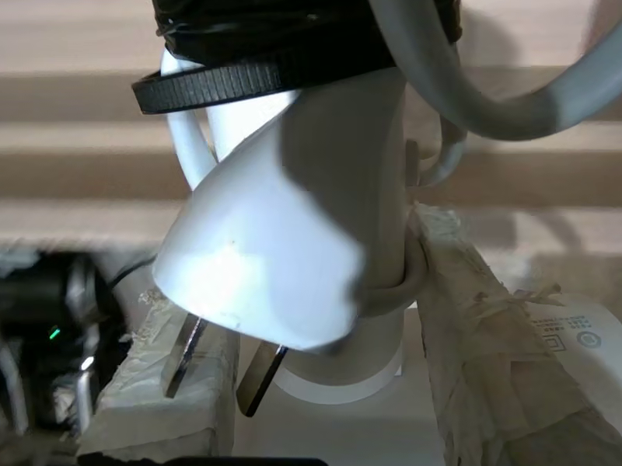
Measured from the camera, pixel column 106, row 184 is 32 cm away.
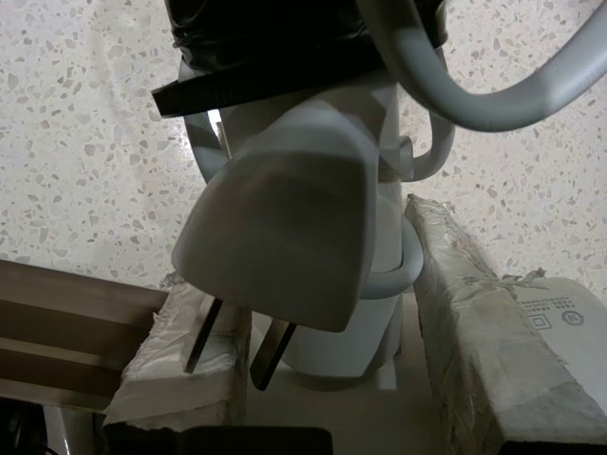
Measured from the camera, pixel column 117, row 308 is 22 cm away.
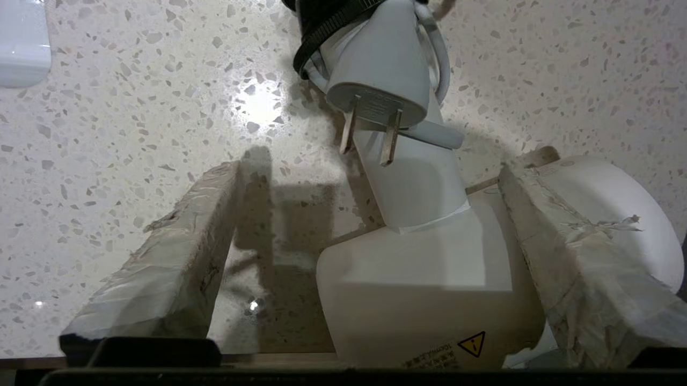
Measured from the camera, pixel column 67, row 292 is 16 cm away.
